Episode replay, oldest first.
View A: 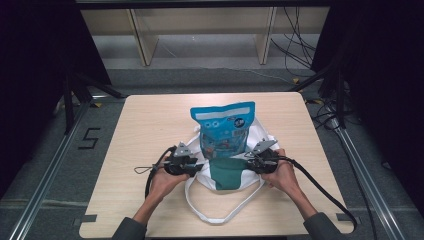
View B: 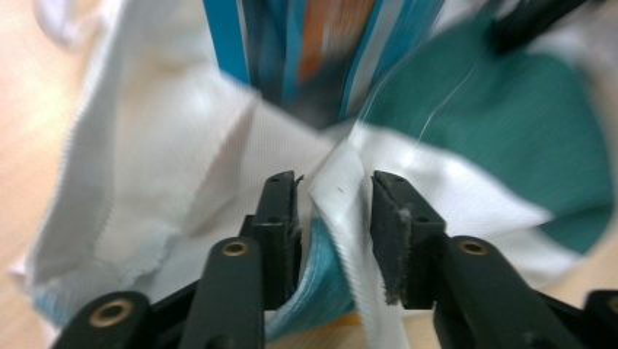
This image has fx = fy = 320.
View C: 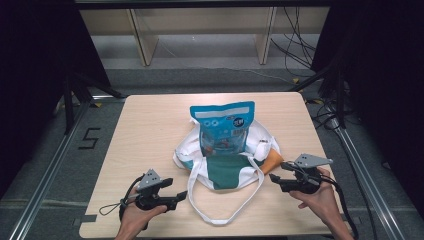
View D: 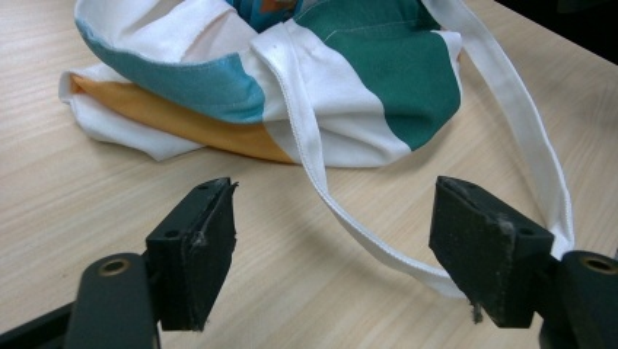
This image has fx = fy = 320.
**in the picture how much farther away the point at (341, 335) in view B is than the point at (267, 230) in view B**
around 1.6 inches

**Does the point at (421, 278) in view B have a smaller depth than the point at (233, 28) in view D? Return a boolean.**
true

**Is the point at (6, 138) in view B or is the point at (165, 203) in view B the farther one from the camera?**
the point at (6, 138) in view B

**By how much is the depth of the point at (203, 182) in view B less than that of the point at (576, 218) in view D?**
3.4 inches

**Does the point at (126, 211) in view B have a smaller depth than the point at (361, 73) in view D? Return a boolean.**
true

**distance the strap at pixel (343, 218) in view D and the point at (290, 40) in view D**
around 4.1 inches

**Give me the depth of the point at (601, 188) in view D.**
around 9.8 inches

